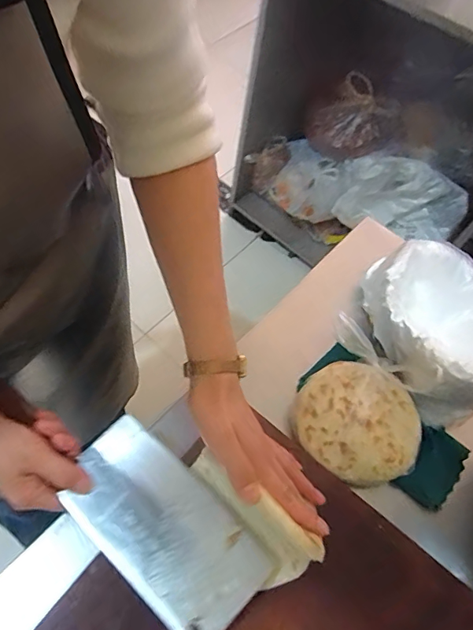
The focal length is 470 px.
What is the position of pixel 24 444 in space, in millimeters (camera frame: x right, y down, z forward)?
(-183, 112, 386)

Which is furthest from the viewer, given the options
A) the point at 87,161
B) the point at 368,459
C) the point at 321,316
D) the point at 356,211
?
the point at 356,211

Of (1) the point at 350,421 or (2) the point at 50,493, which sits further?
(1) the point at 350,421

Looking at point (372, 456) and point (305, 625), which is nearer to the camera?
point (305, 625)

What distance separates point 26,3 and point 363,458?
1.502 ft

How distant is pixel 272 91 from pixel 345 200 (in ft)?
1.495

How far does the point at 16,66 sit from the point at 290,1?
1.487m

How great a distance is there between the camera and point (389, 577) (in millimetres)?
426

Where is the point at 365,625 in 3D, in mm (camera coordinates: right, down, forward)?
(109, 267, 409)

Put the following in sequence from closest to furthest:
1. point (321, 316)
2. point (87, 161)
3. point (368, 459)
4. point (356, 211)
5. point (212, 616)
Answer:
1. point (87, 161)
2. point (212, 616)
3. point (368, 459)
4. point (321, 316)
5. point (356, 211)

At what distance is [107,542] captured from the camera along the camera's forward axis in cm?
39.1

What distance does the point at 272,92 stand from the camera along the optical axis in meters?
1.491

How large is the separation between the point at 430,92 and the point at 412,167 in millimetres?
288

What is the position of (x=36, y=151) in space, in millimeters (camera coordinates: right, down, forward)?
(-110, -90, 249)

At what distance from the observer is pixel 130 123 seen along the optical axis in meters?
0.330

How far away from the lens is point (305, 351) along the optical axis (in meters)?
0.749

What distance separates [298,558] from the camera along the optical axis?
0.428m

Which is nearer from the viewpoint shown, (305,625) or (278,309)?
(305,625)

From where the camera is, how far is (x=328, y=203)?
1.441 meters

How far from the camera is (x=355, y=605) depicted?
1.361 ft

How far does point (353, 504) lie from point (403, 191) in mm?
907

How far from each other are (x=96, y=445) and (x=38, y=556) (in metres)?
0.134

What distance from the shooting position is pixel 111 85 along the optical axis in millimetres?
307
